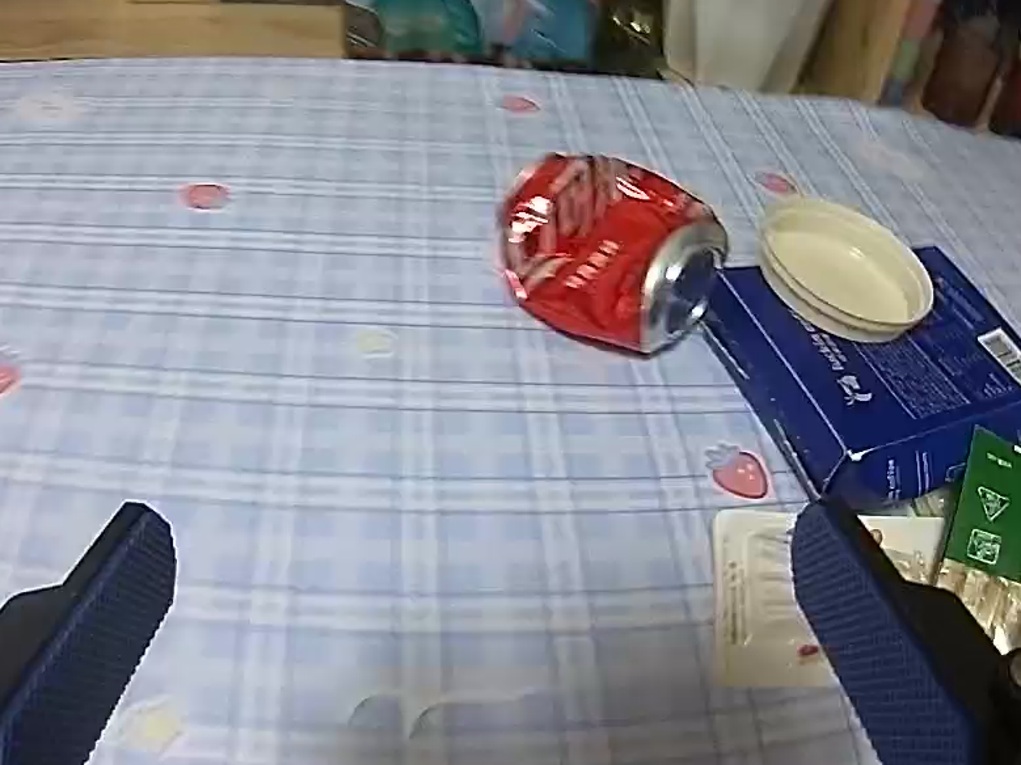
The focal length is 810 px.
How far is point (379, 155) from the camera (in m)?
0.479
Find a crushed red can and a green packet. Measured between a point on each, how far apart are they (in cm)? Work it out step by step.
Crushed red can: pixel (616, 256), depth ≈ 36.2 cm
Green packet: pixel (1009, 504), depth ≈ 26.2 cm
Difference in the image plane ≈ 18.0 cm
Depth difference = 36.2 − 26.2 = 10.0 cm
Total distance = √(difference in the image plane² + depth difference²) = √(18.0² + 10.0²) = 20.6 cm
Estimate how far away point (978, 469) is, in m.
0.275
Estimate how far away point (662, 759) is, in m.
0.220
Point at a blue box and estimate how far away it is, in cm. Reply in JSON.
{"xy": [872, 422], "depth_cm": 28.6}
